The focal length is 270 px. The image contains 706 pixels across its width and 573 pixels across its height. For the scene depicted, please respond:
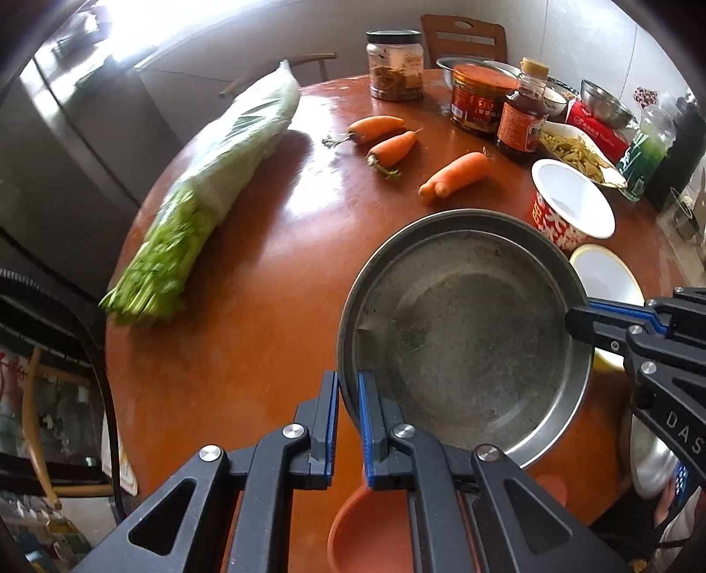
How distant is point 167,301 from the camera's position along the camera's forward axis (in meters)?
0.210

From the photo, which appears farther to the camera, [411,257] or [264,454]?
[411,257]

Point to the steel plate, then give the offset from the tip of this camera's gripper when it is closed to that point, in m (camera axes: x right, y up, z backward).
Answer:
(468, 335), offset (0.064, 0.020, -0.005)

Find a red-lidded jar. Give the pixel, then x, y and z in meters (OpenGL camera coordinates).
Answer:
[479,99], at (0.175, 0.283, -0.255)

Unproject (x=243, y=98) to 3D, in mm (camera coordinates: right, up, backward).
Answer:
(-163, 317, -296)

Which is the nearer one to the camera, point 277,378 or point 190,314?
point 277,378

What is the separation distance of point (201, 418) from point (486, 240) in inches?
10.15

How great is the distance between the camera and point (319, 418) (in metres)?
0.087

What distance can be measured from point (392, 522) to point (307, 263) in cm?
22.9

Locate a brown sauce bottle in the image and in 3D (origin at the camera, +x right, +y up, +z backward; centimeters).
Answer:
[523,115], at (21.0, 23.4, -21.5)

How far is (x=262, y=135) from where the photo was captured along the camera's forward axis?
10.53 inches

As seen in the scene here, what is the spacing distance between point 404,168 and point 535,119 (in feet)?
0.624

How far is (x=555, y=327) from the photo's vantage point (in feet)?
0.406

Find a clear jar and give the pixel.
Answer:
[396, 66]

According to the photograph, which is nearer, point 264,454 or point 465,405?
point 264,454

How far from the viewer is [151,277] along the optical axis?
0.201m

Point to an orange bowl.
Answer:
[366,533]

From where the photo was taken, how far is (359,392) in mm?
115

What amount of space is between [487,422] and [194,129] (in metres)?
1.400

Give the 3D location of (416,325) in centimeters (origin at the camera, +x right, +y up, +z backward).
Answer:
(3.5, -0.9, -14.0)

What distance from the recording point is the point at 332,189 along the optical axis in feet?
0.940

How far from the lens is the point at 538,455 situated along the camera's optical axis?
97mm
